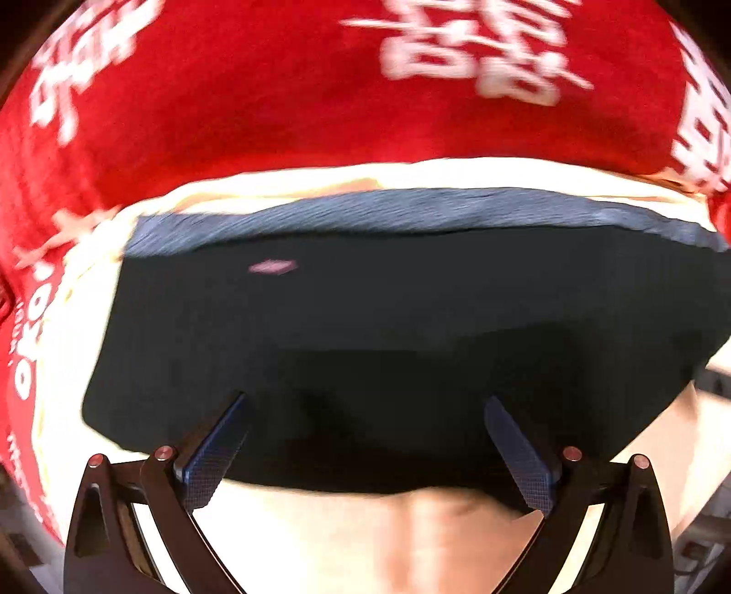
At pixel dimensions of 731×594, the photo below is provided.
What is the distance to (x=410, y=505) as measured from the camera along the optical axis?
0.11 m

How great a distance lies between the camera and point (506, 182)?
0.609 feet

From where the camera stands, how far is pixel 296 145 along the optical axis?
193mm

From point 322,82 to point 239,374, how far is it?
0.20 metres

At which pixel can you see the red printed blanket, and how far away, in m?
[273, 92], 0.154 m

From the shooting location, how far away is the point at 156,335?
0.437 feet

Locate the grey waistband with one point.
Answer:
(411,212)

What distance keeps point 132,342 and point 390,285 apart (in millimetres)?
165

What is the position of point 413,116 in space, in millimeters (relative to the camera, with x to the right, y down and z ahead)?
(39, -156, 183)

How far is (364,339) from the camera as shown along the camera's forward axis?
0.14 m

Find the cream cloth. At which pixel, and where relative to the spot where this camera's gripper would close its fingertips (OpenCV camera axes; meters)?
(411, 538), offset (0.024, 0.083, -0.023)

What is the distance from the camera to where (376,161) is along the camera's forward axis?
0.20 meters

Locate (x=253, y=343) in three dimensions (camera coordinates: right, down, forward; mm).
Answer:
(-56, 17, 134)

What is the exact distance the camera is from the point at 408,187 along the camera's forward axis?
0.19 meters

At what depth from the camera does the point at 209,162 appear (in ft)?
0.63

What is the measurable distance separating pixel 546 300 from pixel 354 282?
0.11 meters

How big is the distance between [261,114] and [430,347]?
0.685 feet

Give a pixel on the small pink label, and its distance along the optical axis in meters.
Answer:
(272, 266), 0.151 meters

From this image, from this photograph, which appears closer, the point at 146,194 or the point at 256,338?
the point at 256,338

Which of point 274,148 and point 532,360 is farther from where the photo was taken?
point 274,148
